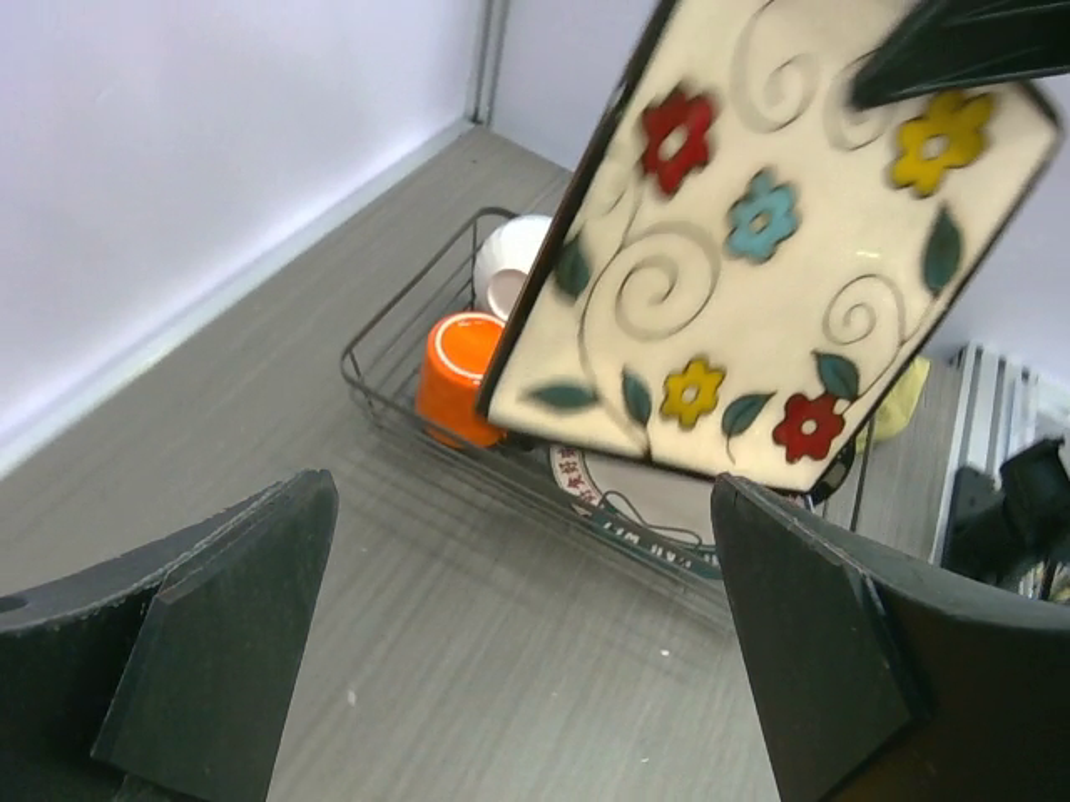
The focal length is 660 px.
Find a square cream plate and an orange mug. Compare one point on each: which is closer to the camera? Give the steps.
Square cream plate: at (763, 243), depth ≈ 27.1 cm
Orange mug: at (462, 341), depth ≈ 52.6 cm
Depths: 27.1 < 52.6
Answer: square cream plate
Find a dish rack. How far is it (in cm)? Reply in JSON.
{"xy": [380, 358], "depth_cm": 63.7}
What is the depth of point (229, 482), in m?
0.534
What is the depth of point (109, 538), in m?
0.490
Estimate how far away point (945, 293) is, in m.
0.311
